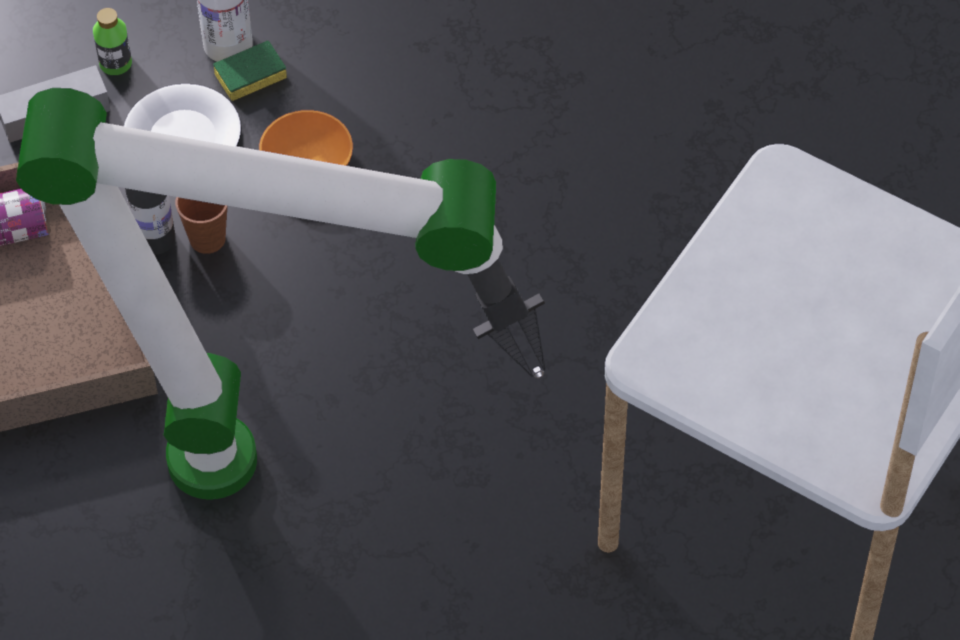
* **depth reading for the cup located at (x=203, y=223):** 13.3 ft
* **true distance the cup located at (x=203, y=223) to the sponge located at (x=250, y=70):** 1.1 ft
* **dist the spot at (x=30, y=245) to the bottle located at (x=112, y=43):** 1.1 ft
